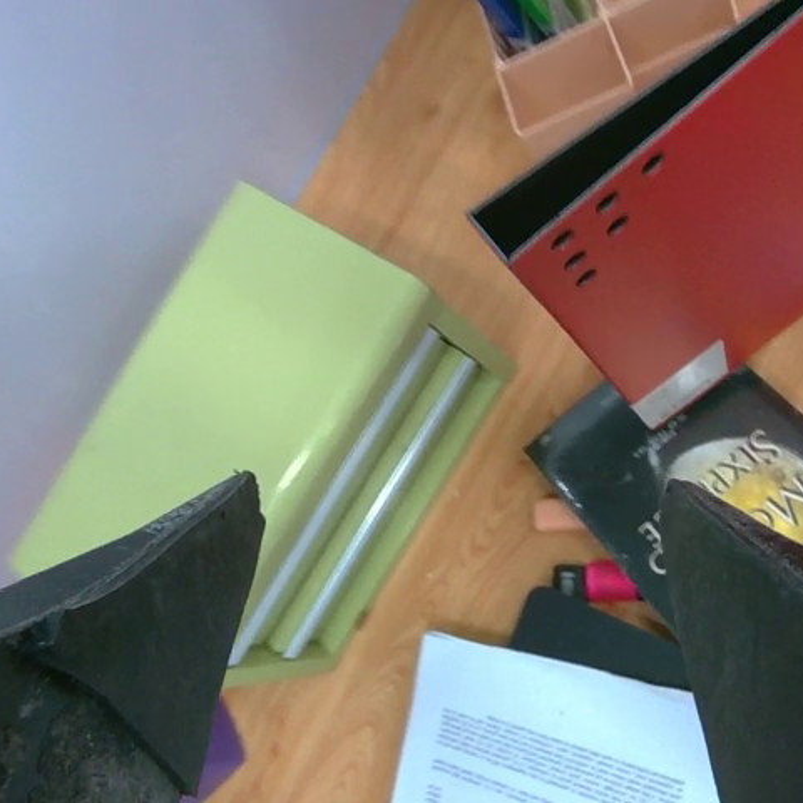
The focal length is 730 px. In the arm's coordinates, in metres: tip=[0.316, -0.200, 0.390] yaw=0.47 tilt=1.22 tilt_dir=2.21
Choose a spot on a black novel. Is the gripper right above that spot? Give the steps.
Black novel: pixel (741, 444)
Where the gripper would land: (694, 588)
Error right in the picture ≈ 0.040 m
Error up in the picture ≈ 0.086 m
Picture right, in the arm's axes = (cos(yaw), sin(yaw)) = (cos(0.47), sin(0.47)) = (0.892, 0.453)
Picture up, in the arm's axes = (-sin(yaw), cos(yaw)) = (-0.453, 0.892)
Move = error right × picture right + error up × picture up = 0.040 × (0.892, 0.453) + 0.086 × (-0.453, 0.892) = (-0.003, 0.095) m
Goal = tip + move = (0.316, -0.200) + (-0.003, 0.095) = (0.313, -0.105) m
Length of the move = √((-0.003)² + 0.095²) = 0.095 m
Lined up (within 0.02 m)? 0.095 ≥ 0.02, so no
